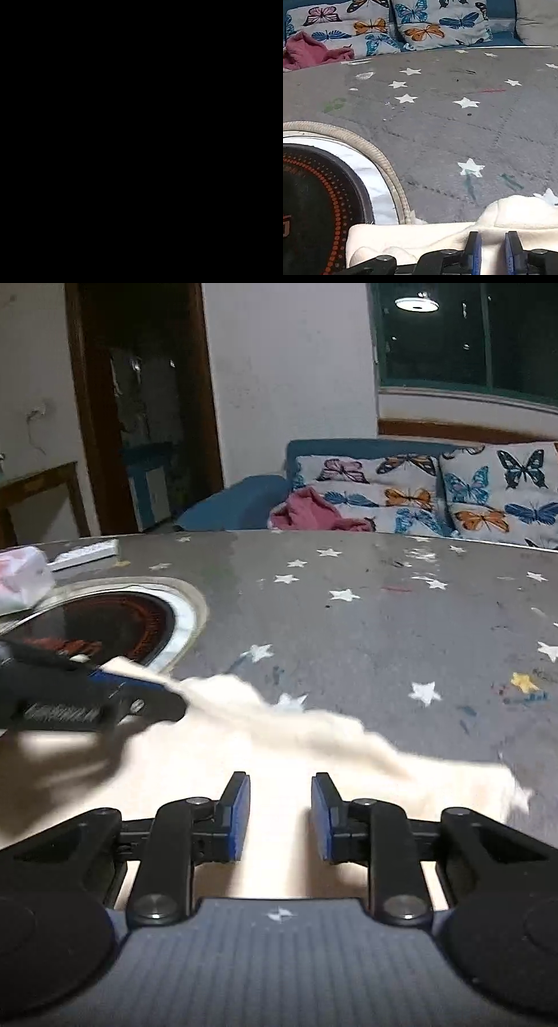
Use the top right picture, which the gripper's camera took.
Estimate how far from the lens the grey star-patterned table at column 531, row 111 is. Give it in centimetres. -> Roughly 32.7 centimetres from the viewpoint.
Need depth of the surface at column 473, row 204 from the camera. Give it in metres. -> Looks like 0.206 metres.
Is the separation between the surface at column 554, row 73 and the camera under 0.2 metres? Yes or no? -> no
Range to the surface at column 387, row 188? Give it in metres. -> Estimated at 0.229 metres.
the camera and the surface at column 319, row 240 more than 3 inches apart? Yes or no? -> yes
